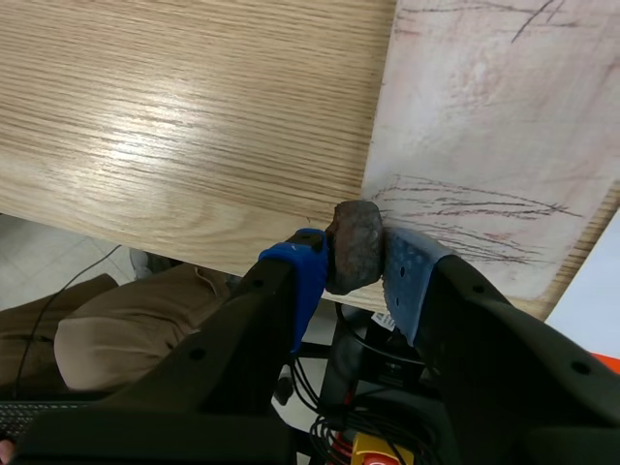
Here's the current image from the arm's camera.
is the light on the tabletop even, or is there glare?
some glare on the left side
Between the pale streak plate at x=484, y=116 and point x=72, y=385, which is nearer the lens?
the pale streak plate at x=484, y=116
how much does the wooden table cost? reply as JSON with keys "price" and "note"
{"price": null, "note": "can't tell the price from a photo"}
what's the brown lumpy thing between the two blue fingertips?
It looks like a small piece of rock or mineral.
